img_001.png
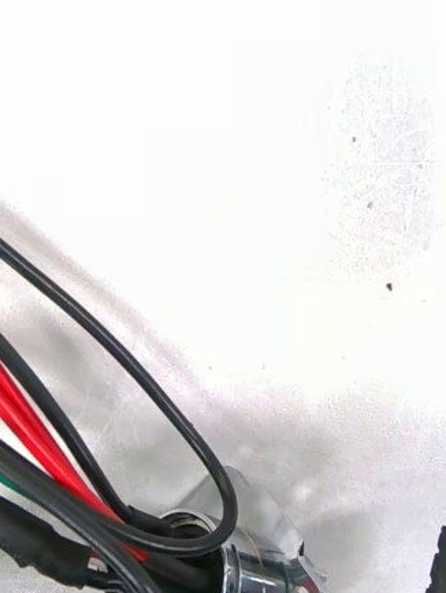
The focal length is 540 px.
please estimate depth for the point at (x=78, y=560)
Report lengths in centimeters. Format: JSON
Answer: {"estimate_cm": 7.9}
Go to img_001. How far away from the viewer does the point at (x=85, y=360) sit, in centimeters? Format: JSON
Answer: {"estimate_cm": 9.2}
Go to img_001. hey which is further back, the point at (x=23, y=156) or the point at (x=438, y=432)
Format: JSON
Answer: {"estimate": "point at (x=438, y=432)"}
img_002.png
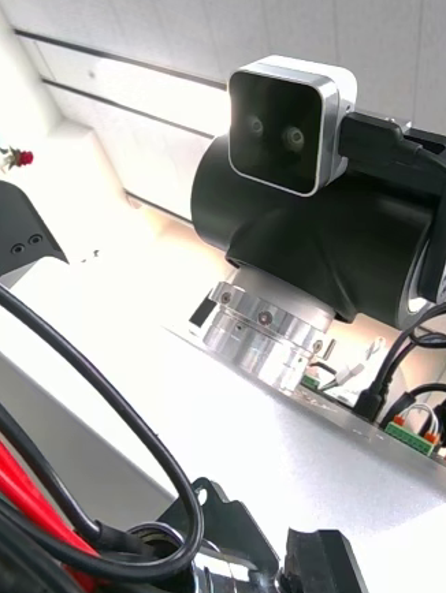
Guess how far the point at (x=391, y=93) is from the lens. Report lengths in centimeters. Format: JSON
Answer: {"estimate_cm": 178.0}
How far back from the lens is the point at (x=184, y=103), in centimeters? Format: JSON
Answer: {"estimate_cm": 246.9}
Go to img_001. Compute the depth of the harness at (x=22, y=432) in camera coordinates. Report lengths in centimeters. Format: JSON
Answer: {"estimate_cm": 8.0}
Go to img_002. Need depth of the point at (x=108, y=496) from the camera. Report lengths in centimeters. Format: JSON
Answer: {"estimate_cm": 18.2}
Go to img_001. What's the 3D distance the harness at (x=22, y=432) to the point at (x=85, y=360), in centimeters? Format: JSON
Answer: {"estimate_cm": 1.7}
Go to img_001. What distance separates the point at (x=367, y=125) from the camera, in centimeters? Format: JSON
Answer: {"estimate_cm": 8.8}
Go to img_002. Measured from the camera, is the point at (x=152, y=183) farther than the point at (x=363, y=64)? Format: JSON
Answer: {"estimate": true}
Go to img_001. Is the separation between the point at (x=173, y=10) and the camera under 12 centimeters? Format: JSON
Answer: {"estimate": true}
